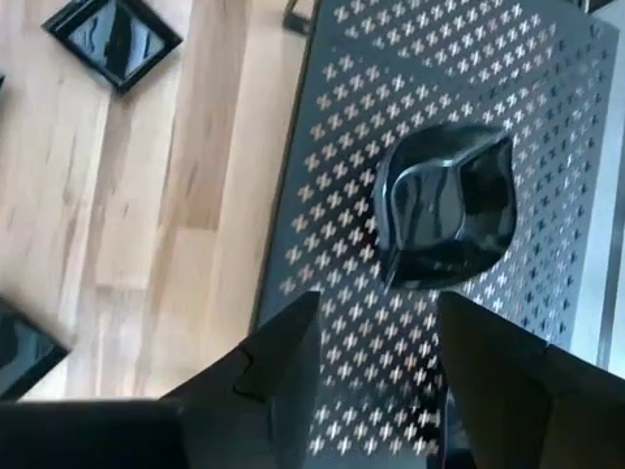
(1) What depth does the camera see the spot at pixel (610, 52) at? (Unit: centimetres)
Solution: 27.7 cm.
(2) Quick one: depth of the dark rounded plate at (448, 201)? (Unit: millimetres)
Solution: 227 mm.
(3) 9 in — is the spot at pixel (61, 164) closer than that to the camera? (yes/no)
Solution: No.
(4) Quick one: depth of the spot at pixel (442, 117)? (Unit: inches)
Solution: 9.4 in.
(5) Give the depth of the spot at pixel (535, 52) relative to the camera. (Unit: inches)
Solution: 10.1 in.
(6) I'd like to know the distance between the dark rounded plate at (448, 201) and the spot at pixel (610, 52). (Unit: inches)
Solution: 7.1 in.
